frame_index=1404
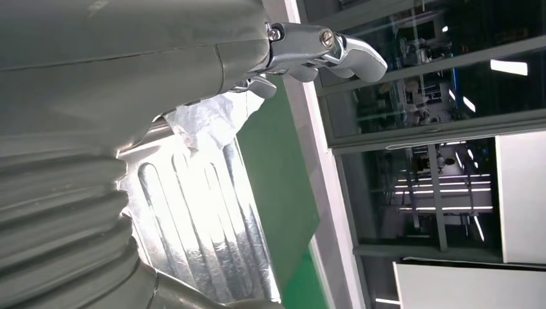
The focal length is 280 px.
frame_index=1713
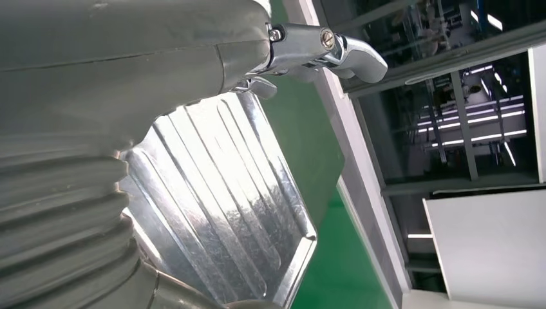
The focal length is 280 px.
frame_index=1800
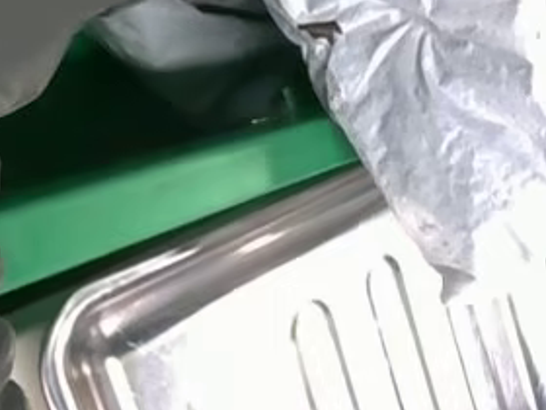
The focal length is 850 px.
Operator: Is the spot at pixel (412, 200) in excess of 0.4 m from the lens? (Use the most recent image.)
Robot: no
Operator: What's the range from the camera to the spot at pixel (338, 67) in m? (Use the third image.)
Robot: about 0.24 m
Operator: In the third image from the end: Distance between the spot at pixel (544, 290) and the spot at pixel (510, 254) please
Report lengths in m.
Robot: about 0.38 m
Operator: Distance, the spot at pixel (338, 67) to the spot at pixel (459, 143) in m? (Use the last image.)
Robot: about 0.04 m
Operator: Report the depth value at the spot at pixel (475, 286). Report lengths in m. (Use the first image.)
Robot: about 2.80 m
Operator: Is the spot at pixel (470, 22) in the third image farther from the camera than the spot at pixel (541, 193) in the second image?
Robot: no
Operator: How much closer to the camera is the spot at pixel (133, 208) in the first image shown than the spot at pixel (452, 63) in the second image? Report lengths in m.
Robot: 2.29 m
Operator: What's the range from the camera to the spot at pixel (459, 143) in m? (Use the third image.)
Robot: about 0.23 m
